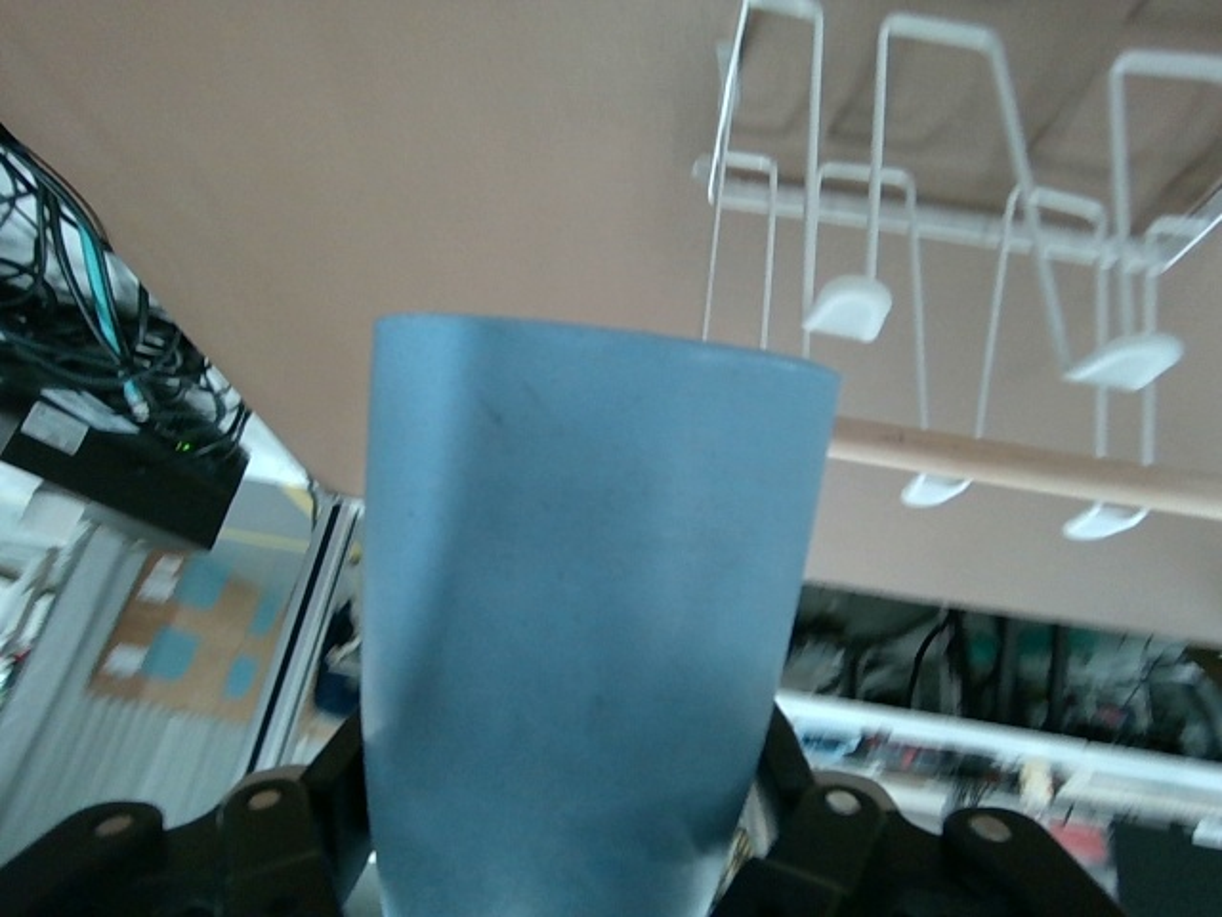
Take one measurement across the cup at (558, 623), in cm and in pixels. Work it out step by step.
True span ≈ 7.4 cm
Endpoints: (362, 613), (790, 635)
Span in pixels = sqrt((790 - 362)^2 + (635 - 613)^2) = 429 px
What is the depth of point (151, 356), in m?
0.613
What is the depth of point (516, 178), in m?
0.395
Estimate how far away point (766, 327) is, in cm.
47.1
